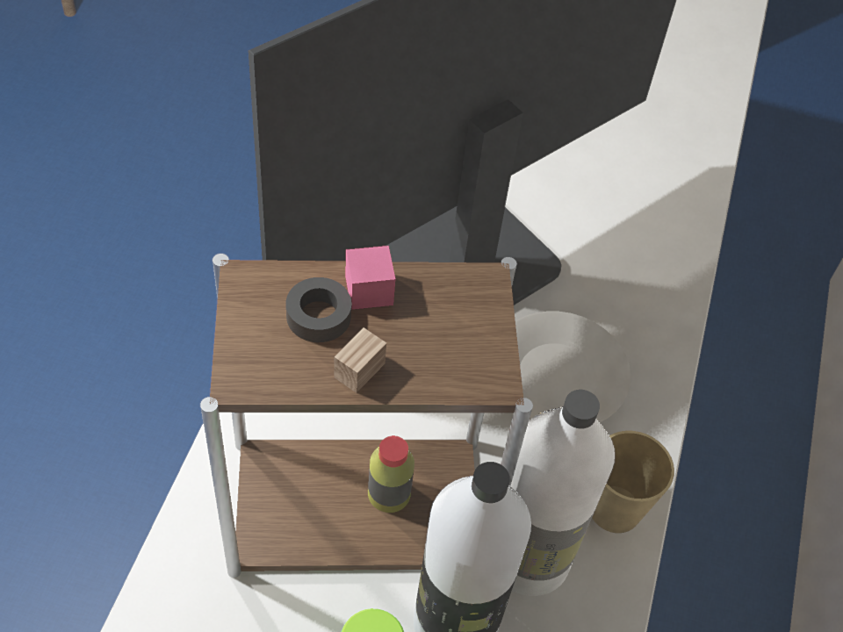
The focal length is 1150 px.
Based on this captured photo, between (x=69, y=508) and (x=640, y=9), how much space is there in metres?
1.285

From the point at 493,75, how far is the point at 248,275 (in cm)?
36.1

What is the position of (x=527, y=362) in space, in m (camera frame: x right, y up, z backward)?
(0.127, -0.056, -1.380)

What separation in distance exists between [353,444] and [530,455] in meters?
0.311

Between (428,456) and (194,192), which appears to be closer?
(428,456)

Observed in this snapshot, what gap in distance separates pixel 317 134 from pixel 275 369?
244mm

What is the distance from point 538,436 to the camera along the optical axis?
1.024 meters

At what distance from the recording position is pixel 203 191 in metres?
2.429

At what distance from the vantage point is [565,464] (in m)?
1.010

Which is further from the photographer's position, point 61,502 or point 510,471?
point 61,502

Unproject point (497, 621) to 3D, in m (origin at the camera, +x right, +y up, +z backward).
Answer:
(0.073, -0.295, -1.109)

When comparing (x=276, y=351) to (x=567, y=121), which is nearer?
(x=276, y=351)

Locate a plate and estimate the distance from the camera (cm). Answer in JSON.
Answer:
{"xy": [570, 362], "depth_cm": 138.5}

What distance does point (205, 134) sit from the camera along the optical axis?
252.7 cm

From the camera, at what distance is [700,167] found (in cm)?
159.9

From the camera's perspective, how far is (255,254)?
234.0cm

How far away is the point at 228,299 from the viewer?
1000 millimetres

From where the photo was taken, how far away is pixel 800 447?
2.158m
